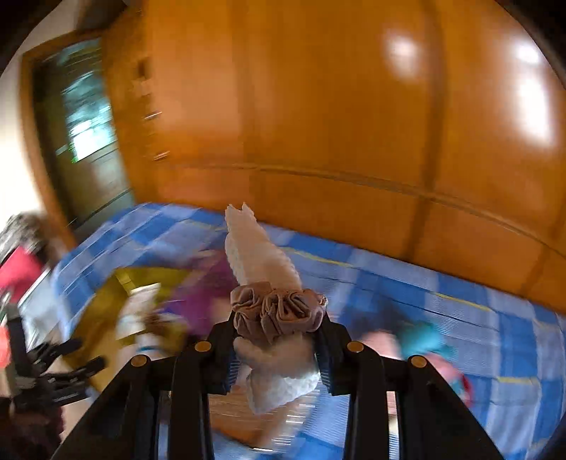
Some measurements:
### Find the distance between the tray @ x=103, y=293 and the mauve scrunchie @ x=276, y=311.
48.2 cm

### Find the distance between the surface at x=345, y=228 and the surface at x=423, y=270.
20.2 cm

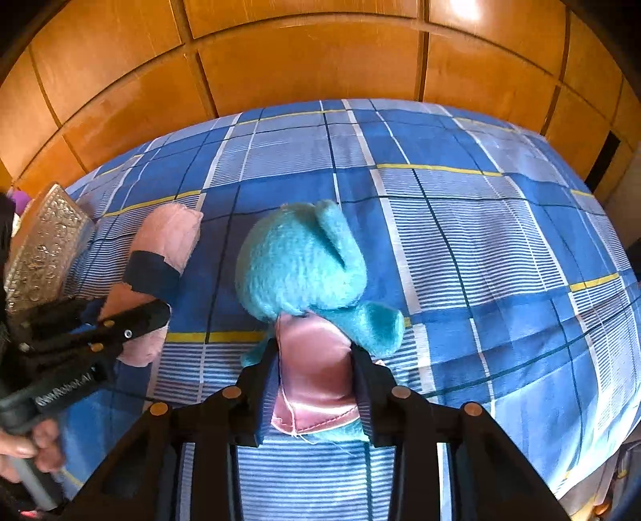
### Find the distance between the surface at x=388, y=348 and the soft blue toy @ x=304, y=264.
5.8 cm

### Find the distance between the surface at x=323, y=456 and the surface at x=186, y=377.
9.3 cm

